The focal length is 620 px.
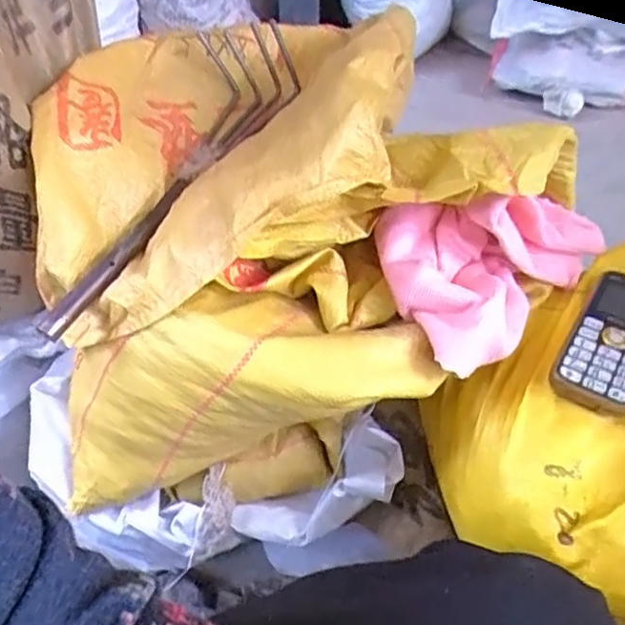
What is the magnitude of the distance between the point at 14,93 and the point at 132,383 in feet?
0.746

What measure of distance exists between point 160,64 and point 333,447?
36.8 centimetres

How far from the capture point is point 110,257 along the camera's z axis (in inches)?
17.69

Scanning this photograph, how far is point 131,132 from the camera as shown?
1.637 feet

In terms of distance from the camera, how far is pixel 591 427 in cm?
42.8

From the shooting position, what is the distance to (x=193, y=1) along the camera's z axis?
1.516 m

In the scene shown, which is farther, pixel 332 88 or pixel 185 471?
pixel 185 471

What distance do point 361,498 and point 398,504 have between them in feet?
0.102

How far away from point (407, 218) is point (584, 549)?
256 mm

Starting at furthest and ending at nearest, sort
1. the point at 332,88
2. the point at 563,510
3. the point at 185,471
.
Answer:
the point at 185,471 > the point at 332,88 > the point at 563,510

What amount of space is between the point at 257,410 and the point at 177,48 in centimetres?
34.2

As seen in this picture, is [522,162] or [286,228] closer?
[286,228]

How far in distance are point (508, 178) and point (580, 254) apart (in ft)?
0.436

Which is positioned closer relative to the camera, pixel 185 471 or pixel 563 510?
pixel 563 510

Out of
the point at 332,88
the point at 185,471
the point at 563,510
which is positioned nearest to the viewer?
the point at 563,510

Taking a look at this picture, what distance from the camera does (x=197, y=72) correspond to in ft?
1.824

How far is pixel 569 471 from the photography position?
0.417m

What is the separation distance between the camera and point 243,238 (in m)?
0.400

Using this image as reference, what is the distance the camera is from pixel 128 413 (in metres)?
0.465

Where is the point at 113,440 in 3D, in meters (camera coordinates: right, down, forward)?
(-0.157, 0.100, 0.488)

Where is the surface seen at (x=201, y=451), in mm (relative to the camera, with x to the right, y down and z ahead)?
(-88, 110, 493)

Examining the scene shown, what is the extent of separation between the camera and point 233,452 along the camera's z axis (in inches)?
19.85

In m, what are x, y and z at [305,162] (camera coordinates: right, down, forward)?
(-0.004, -0.097, 0.404)
